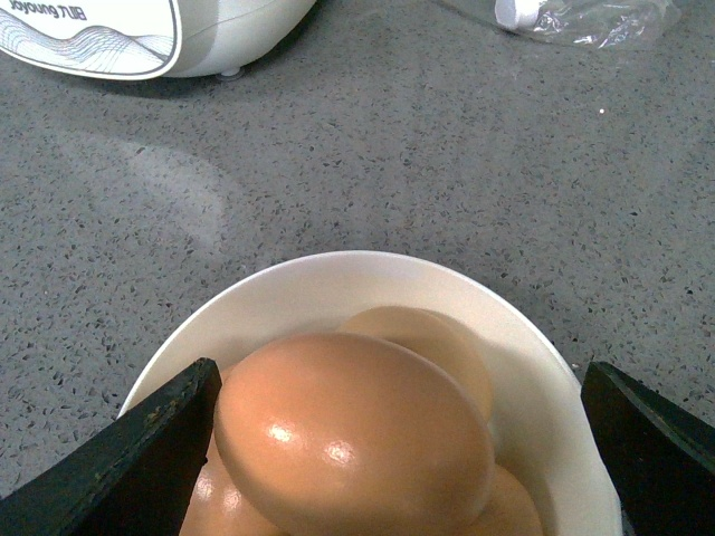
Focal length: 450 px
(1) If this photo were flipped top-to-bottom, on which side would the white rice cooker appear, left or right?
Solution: left
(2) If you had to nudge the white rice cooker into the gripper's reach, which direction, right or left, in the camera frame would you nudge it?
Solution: right
